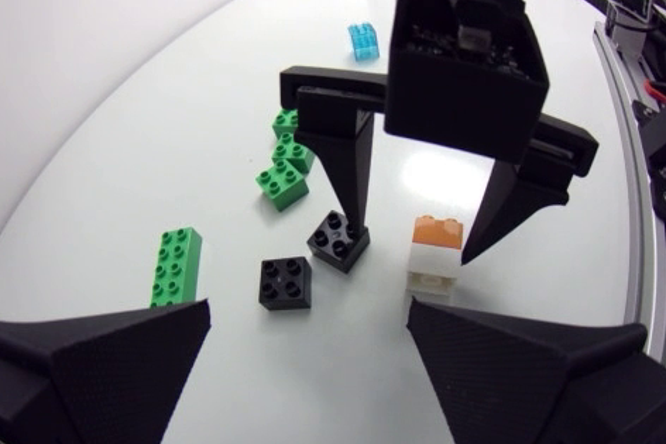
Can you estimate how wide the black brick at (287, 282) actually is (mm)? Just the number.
34

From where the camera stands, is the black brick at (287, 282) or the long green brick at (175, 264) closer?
black brick

